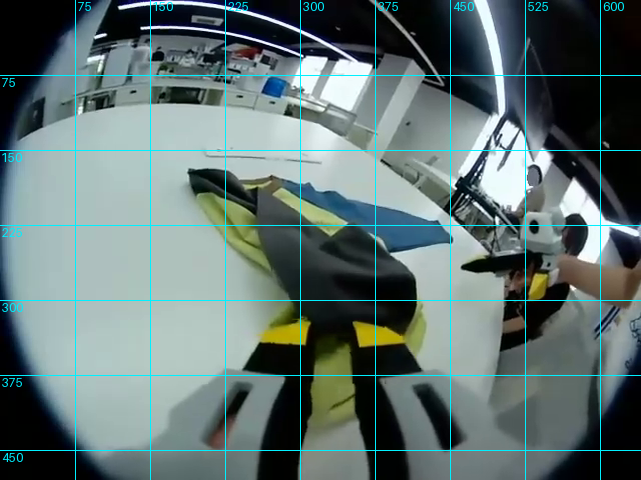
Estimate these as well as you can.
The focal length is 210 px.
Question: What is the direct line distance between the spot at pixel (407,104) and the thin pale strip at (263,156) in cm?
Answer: 477.8 centimetres

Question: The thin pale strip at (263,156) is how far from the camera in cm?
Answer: 41.8 centimetres

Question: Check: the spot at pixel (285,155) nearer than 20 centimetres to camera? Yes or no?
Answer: no

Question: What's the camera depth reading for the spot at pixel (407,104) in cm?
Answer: 385.5 centimetres

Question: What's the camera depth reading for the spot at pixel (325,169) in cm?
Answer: 50.4 centimetres

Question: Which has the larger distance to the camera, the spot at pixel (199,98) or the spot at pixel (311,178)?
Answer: the spot at pixel (199,98)

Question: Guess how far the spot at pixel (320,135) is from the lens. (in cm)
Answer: 84.3 centimetres

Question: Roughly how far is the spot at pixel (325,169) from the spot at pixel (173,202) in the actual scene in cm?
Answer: 36.9 centimetres

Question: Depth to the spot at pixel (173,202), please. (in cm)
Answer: 20.9 centimetres

